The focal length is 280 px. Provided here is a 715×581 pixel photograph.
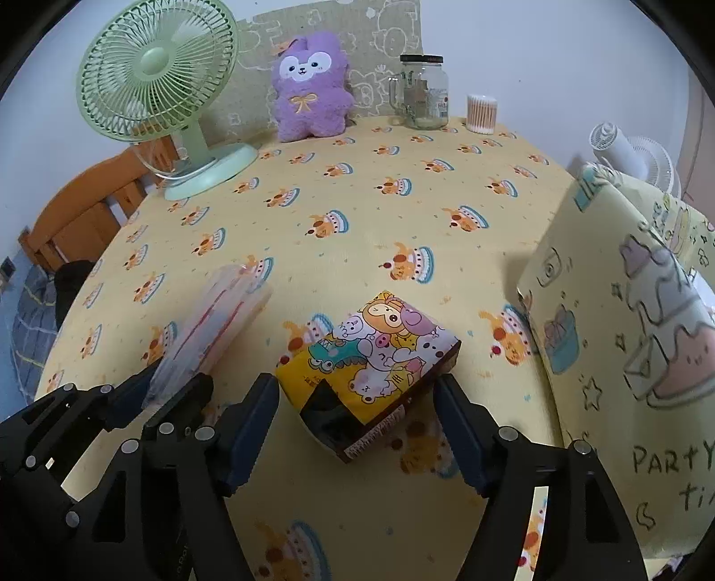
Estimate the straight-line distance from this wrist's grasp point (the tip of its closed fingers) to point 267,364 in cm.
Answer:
5.6

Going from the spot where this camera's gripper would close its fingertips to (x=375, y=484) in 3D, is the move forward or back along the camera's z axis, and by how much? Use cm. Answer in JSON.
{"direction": "back", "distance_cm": 2.4}

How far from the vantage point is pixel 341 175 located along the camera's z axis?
28.8cm

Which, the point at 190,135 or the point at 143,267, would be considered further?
the point at 190,135

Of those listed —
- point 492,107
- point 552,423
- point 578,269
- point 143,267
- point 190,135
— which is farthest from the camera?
point 492,107

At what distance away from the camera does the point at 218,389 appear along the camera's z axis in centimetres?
14.2

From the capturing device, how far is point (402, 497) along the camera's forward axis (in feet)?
0.328

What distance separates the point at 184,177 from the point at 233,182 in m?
0.091

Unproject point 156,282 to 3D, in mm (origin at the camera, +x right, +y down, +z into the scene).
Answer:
(-190, -25, 213)

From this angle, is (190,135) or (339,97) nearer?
(190,135)

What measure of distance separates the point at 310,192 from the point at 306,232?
0.246 ft

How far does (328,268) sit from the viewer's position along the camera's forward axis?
0.631ft

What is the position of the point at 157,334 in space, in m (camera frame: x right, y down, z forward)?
(-0.153, 0.021, 0.173)

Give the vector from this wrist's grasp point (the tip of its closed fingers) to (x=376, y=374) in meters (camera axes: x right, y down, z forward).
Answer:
(0.008, -0.009, -0.018)

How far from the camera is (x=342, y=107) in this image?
372 millimetres

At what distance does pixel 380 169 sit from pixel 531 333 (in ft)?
0.792

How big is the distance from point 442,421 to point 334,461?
53mm

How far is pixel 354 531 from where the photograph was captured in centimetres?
9.2

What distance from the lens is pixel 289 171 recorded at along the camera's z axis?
0.316 metres

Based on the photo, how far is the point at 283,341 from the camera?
159 mm

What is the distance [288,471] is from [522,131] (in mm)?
752

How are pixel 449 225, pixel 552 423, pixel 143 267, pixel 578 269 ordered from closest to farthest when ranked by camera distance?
pixel 578 269 → pixel 552 423 → pixel 449 225 → pixel 143 267

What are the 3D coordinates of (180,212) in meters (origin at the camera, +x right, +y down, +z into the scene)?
(-0.234, -0.128, 0.299)

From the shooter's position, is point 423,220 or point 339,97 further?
point 339,97

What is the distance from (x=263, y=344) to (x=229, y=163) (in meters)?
0.336

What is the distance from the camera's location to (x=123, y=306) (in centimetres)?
19.9

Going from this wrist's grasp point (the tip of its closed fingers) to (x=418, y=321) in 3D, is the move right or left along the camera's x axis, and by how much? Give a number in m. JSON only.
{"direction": "right", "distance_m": 0.028}
